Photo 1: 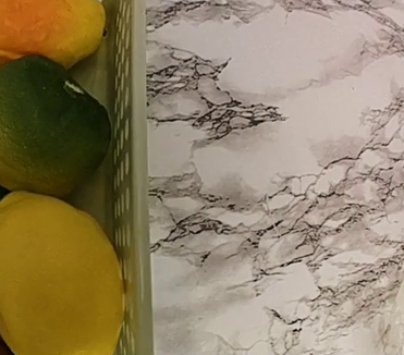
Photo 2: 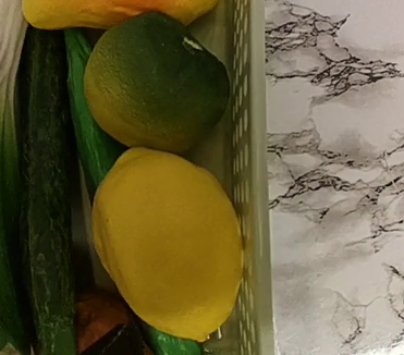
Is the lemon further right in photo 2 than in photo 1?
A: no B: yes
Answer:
B
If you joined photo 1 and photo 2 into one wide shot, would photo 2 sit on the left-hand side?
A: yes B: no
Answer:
A
